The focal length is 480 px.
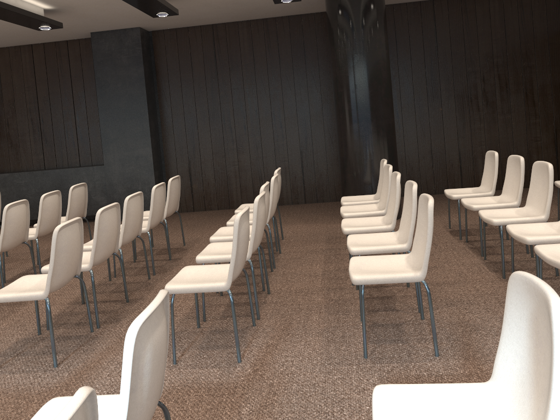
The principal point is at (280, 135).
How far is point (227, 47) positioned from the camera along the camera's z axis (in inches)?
318

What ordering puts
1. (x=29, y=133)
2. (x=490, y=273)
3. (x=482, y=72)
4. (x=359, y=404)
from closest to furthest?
(x=359, y=404) < (x=490, y=273) < (x=482, y=72) < (x=29, y=133)

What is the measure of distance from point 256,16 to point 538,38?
4.51 m

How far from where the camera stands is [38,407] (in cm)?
264

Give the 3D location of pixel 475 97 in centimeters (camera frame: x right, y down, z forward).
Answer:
(315, -63, 773)

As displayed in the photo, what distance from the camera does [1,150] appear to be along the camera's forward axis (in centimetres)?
854

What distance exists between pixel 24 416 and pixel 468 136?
6.99m

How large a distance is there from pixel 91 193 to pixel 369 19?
5331 millimetres

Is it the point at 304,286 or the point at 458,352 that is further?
the point at 304,286

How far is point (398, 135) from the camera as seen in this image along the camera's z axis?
310 inches

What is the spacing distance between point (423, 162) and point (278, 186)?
3774 mm

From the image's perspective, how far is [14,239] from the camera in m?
4.59

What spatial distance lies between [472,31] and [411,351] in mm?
6093

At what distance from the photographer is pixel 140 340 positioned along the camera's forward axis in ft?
4.81

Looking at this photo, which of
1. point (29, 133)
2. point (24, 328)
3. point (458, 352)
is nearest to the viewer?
point (458, 352)

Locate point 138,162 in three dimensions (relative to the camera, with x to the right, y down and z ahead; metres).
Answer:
(-2.34, 0.43, 7.90)

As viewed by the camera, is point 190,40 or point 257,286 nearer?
point 257,286

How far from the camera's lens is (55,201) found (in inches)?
206

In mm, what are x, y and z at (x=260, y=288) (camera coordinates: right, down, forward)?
(-170, 1332, 4188)

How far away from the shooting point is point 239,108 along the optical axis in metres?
8.10

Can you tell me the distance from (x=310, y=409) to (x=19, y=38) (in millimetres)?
7583

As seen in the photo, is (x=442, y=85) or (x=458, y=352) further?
(x=442, y=85)

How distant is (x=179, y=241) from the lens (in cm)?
620
